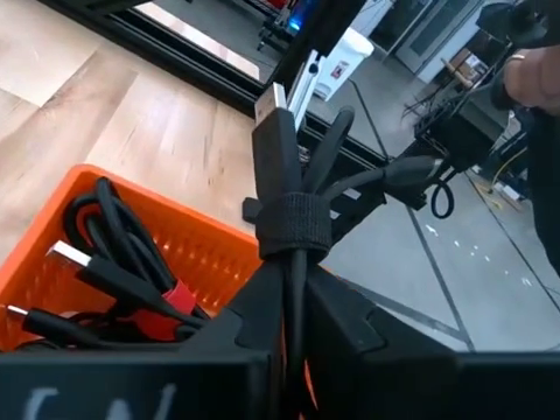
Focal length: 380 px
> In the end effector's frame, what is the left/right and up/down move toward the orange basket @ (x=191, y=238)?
0.044 m to the left, then 0.023 m down
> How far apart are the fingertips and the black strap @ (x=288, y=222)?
0.018 m
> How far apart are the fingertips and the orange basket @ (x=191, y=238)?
0.096 m
